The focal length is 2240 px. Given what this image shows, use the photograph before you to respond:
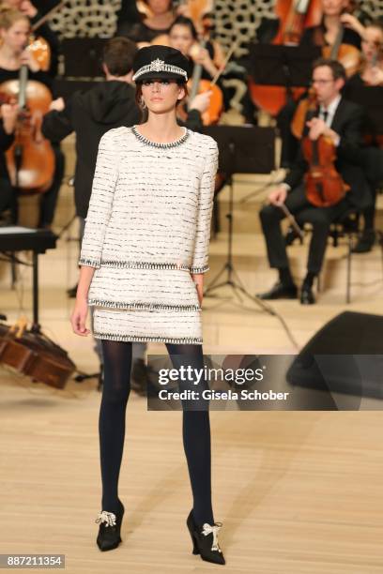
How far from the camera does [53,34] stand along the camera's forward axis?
50.1 ft

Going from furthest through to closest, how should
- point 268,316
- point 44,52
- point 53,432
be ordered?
point 44,52
point 268,316
point 53,432

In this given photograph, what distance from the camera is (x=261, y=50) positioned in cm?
1386

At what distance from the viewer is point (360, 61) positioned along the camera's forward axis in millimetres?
14711

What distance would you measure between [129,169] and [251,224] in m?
9.28

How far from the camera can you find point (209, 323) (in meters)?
11.7

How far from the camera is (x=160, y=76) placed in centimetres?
561

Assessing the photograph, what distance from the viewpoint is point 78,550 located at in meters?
6.06

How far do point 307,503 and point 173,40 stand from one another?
279 inches

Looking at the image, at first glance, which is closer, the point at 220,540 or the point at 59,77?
the point at 220,540

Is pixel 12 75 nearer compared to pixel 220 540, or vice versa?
pixel 220 540

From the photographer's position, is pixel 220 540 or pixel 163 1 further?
pixel 163 1

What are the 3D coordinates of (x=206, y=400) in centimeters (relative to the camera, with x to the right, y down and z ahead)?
(4, 29, 573)

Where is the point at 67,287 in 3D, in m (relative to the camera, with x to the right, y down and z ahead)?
(-0.74, 0.00, 13.31)

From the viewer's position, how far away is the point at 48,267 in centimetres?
1349

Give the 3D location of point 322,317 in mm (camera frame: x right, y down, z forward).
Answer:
(700, 163, 11961)

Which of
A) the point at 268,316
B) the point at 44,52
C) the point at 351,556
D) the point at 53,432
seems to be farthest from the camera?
the point at 44,52

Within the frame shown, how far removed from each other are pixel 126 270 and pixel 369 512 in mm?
1413

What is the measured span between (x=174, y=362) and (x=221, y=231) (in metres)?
9.11

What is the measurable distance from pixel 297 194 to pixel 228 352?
8.26 ft

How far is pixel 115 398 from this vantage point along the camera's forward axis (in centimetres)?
589

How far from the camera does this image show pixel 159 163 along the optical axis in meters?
5.64

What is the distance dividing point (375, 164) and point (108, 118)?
15.8 ft
